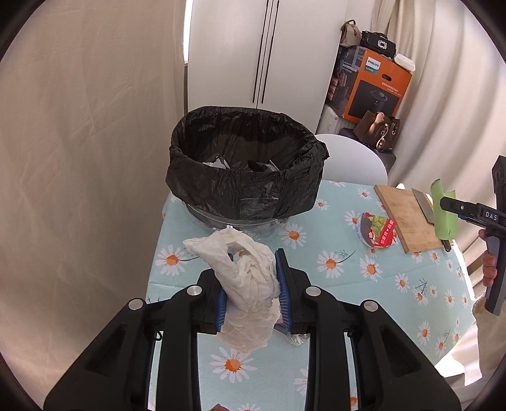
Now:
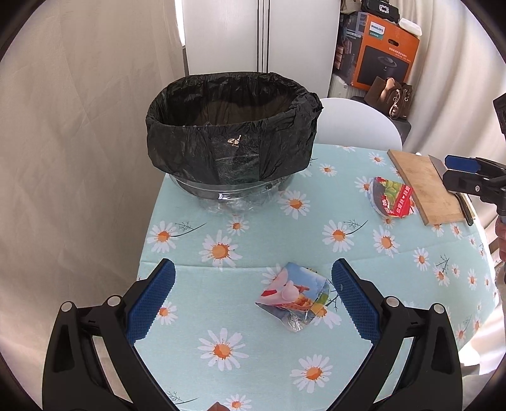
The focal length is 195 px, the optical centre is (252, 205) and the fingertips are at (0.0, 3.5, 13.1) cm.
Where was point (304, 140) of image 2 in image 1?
[312, 186]
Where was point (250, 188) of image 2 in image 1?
[263, 223]
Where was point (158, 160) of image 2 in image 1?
[180, 190]
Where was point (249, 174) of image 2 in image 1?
[266, 212]
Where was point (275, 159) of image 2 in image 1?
[289, 201]
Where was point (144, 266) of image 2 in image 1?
[154, 287]
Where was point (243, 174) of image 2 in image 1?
[261, 213]
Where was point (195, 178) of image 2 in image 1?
[217, 212]
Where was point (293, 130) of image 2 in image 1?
[307, 179]
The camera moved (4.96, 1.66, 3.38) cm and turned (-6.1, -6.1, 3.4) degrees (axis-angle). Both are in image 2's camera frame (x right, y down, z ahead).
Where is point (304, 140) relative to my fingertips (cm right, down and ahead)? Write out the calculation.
Match in image 1: (312, 186)
Lens distortion: small
Corrected for the turn = (312, 186) rotated by (6.1, 6.1, -3.4) degrees = (335, 159)
Parallax in x = 335 − 304 = 31 px
Pixels from centre = 335 − 252 = 83 px
Depth = (focal length × move right − pixels from centre × move ahead) / parallax = (195 × 4.96 − 83 × 3.38) / 31 = (967.2 − 280.54) / 31 = 686.66 / 31 = 22.2 cm
Right of the camera ≈ 6.2 cm
Down from the camera ≈ -7.8 cm
Offset = (right, down, depth) − fingertips = (6.2, -7.8, 22.2) − (0.0, 3.5, 13.1) = (6.2, -11.3, 9.1) cm
Between the fingers? no
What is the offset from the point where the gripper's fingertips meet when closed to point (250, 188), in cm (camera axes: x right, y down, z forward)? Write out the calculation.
Match in image 1: (263, 223)
Lens distortion: small
Corrected for the turn = (263, 223) rotated by (6.1, 6.1, -3.4) degrees = (284, 201)
Parallax in x = 284 − 250 = 34 px
Pixels from centre = 284 − 252 = 32 px
Depth = (focal length × move right − pixels from centre × move ahead) / parallax = (195 × 4.96 − 32 × 3.38) / 34 = (967.2 − 108.16) / 34 = 859.04 / 34 = 25.3 cm
Right of the camera = (x − centre x) × depth / focal length = (250 − 252) × 25.3 / 195 = -0.3 cm
Down from the camera = (y − centre y) × depth / focal length = (188 − 205) × 25.3 / 195 = -2.2 cm
Offset = (right, down, depth) − fingertips = (-0.3, -2.2, 25.3) − (0.0, 3.5, 13.1) = (-0.3, -5.7, 12.2) cm
Between the fingers? no
